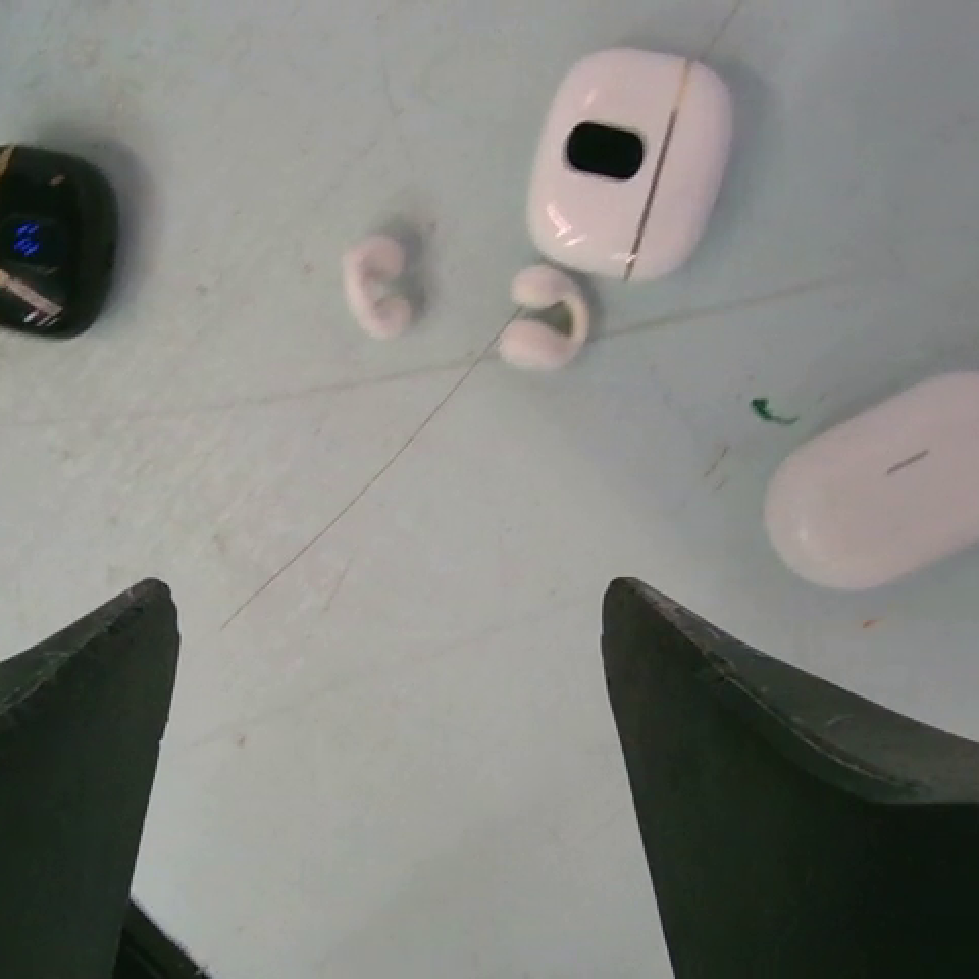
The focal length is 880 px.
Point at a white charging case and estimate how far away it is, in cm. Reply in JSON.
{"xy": [637, 127], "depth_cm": 20.6}
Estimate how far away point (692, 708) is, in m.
0.102
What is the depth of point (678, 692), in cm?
10.7
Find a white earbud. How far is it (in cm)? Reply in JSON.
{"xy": [541, 347], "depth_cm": 22.9}
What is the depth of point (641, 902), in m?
0.258
